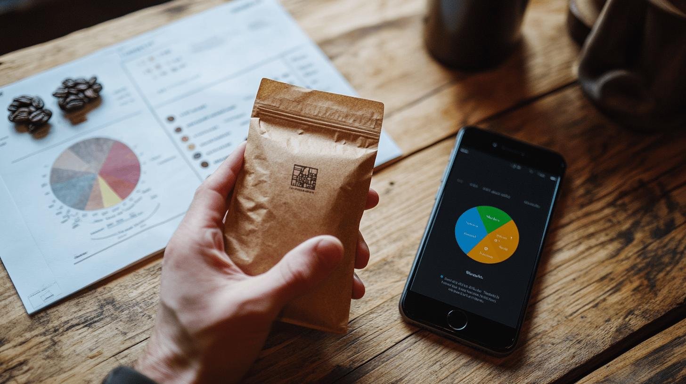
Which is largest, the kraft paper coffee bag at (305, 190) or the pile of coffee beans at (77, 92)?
kraft paper coffee bag
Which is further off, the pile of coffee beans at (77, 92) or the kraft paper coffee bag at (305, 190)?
pile of coffee beans
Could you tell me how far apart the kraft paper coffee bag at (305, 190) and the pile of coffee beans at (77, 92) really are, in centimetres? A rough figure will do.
20
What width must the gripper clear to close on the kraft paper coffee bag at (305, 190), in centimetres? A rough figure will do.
7
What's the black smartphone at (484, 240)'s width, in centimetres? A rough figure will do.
7
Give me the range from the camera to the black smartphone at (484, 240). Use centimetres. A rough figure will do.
37
